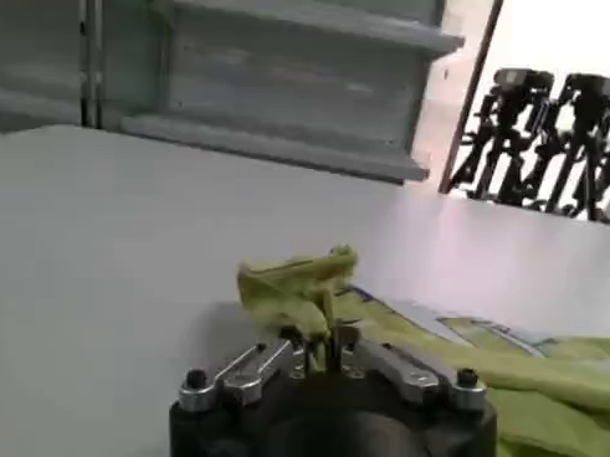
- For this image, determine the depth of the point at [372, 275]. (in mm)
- 356 mm
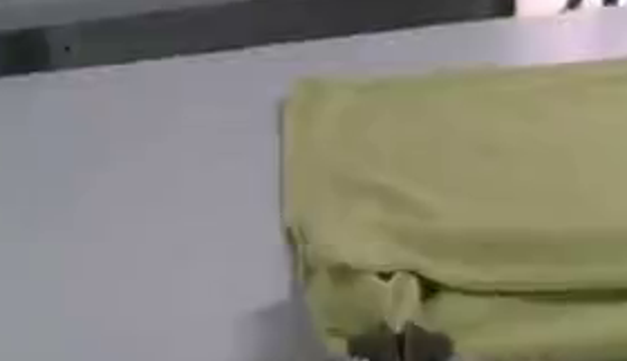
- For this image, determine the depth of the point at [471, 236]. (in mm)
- 292 mm
